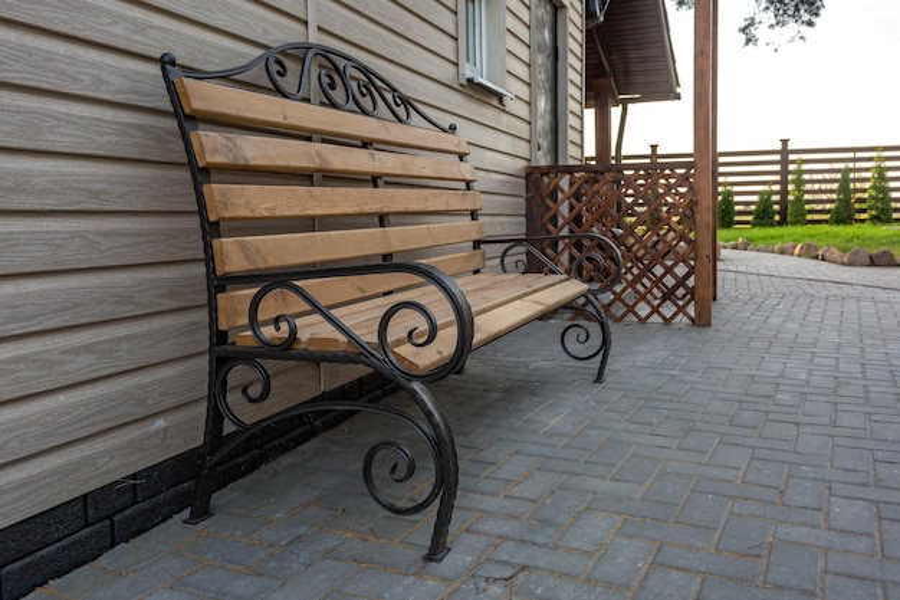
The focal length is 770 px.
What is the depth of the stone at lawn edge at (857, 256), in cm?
1047.7
